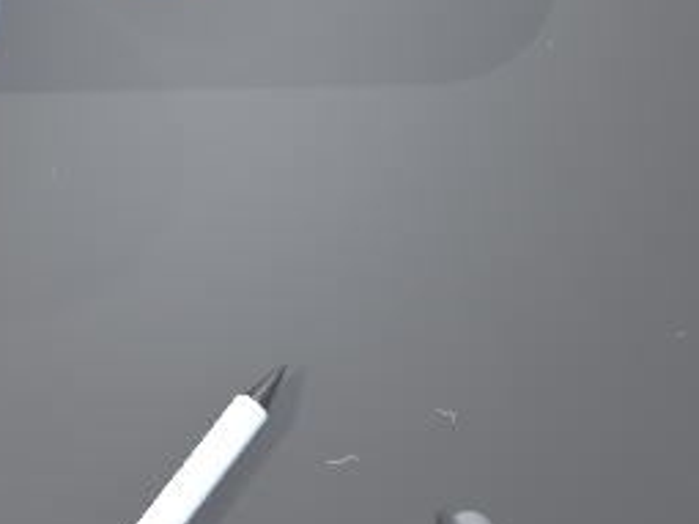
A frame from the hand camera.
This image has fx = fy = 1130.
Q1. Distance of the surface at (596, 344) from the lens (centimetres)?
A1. 25.4 centimetres

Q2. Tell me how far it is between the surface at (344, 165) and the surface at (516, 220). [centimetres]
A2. 4.0 centimetres

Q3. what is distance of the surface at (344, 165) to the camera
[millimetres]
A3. 258 millimetres

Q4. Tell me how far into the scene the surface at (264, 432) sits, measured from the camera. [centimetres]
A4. 22.7 centimetres

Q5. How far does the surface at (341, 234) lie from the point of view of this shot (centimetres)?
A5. 25.0 centimetres

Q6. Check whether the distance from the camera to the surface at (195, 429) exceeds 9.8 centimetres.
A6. yes

